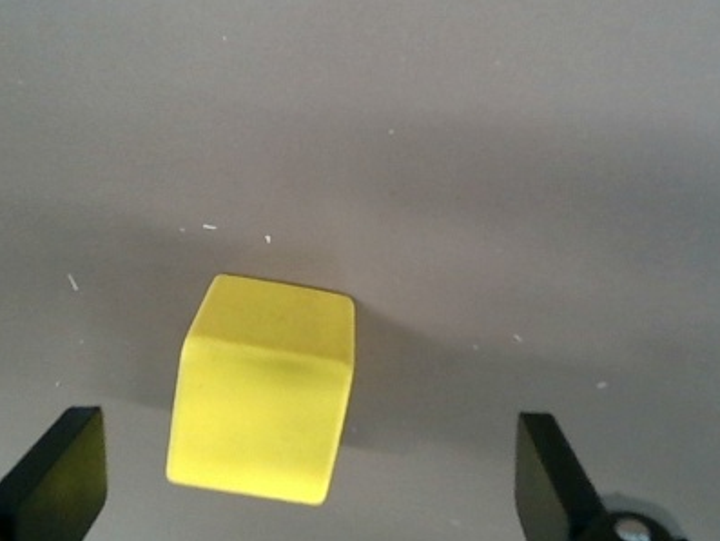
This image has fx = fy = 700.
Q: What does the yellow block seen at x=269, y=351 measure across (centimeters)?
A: 4.9 centimeters
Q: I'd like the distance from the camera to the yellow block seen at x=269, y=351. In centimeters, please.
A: 20.5 centimeters
